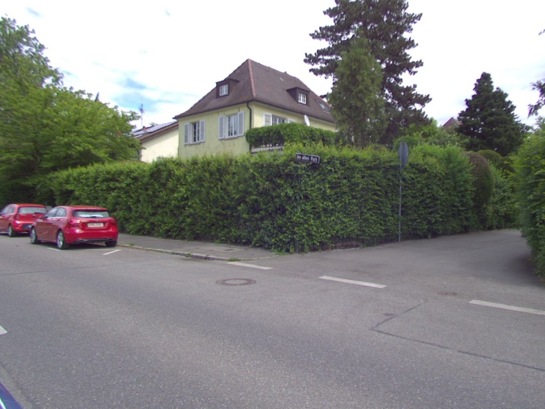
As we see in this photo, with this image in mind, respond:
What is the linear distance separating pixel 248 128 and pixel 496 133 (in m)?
26.5

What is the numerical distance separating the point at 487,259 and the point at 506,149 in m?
31.7

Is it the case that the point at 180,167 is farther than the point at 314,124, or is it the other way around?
the point at 314,124

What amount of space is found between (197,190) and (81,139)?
16.5 m

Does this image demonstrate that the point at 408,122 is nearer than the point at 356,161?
No

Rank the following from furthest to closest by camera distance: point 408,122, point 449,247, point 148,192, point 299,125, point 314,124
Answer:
point 408,122, point 314,124, point 299,125, point 148,192, point 449,247

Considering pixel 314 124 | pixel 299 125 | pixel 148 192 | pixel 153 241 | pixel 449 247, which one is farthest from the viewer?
pixel 314 124

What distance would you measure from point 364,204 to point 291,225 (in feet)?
8.90

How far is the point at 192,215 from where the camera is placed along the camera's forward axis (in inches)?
593

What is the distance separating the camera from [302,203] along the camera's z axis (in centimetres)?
1120

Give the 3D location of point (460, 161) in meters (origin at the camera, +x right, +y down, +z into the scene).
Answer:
(7.74, -1.69, 15.31)

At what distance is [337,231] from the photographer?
1176 centimetres

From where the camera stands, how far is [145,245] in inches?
552

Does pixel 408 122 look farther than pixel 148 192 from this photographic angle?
Yes

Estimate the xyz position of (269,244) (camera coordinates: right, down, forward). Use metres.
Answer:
(-0.08, 1.17, 11.77)

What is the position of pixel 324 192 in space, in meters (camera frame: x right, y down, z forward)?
(1.57, -0.36, 11.47)

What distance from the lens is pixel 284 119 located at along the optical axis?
82.9 feet

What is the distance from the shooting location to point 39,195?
32.1 meters

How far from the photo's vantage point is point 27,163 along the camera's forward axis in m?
28.3

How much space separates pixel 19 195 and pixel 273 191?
2679 centimetres

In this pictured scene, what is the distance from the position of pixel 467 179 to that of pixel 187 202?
37.0 feet

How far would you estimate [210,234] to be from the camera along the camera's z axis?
14.1 meters

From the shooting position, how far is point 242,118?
23.9m
